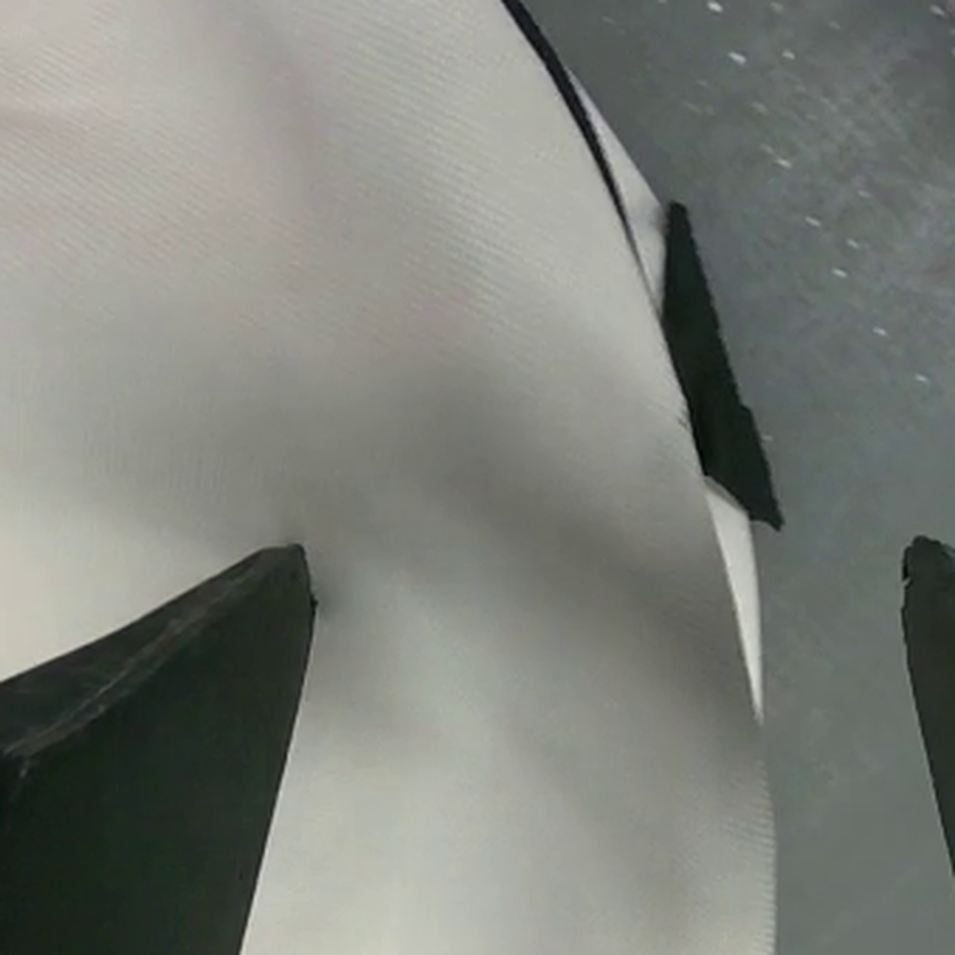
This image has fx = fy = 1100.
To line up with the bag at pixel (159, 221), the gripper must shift left.
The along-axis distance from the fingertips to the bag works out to 0.03 m.
